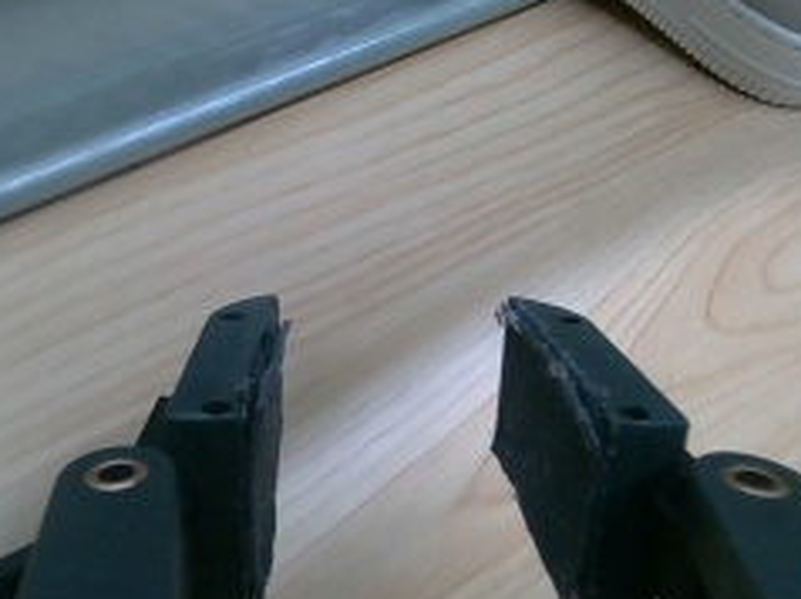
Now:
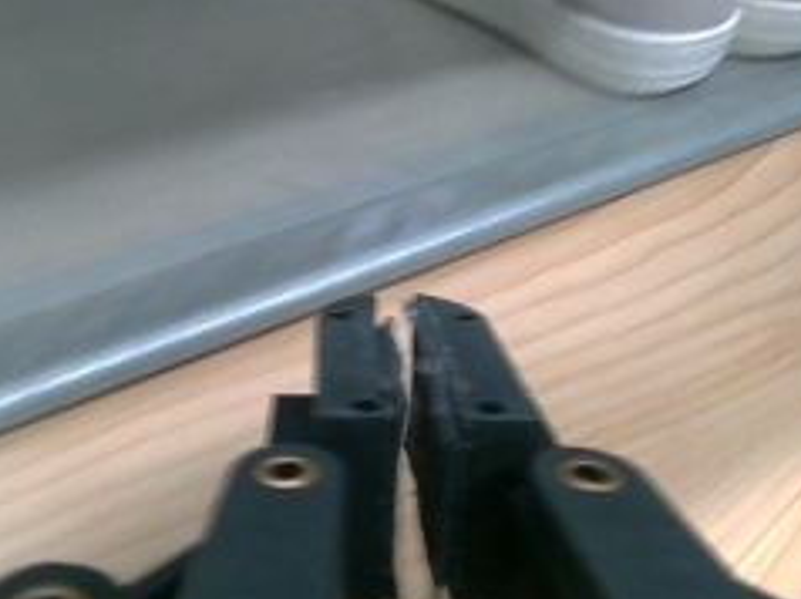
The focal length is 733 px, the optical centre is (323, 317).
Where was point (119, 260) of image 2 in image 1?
[41, 87]
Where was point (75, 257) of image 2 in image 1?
out of view
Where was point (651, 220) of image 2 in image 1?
[549, 29]
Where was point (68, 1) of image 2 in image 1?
out of view
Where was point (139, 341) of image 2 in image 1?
[73, 153]
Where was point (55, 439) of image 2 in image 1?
[0, 246]
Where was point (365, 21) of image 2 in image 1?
out of view
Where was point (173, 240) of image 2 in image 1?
[93, 66]
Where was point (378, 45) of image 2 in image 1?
out of view
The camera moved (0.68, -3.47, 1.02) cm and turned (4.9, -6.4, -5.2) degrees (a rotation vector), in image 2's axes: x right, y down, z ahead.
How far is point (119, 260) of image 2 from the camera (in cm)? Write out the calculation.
In image 1: (41, 87)
Lens distortion: small
Without the rotation = (41, 87) rotated by (-4.9, 6.4, 5.2) degrees = (154, 141)
Disparity in y = 141 - 260 = -119 px
Pixels from centre = 141 - 317 = -176 px
Depth = (focal length * move down - pixels from centre * move ahead) / disparity = (733 * (-3.47) - (-176) * 1.02) / (-119) = (-2543.51 - (-179.52)) / (-119) = -2363.99 / (-119) = 19.9 cm
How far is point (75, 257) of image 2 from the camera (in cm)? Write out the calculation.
In image 1: out of view, so can't triangulate
Depth ≈ 19.5 cm
